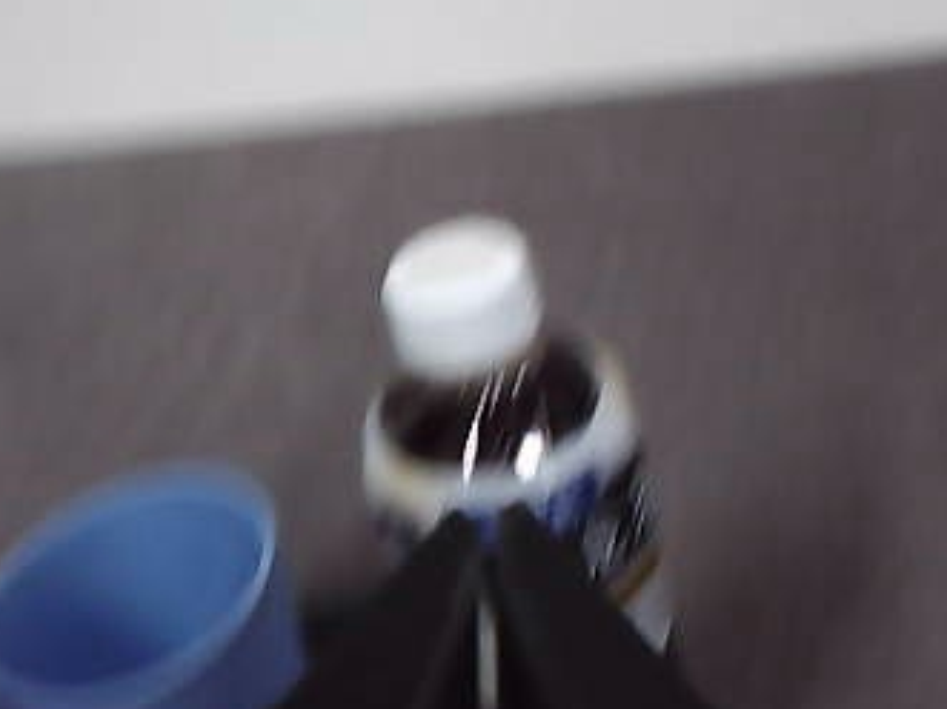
- the bottle forward separation from the gripper tips along the gripper's axis (inches): 5.2
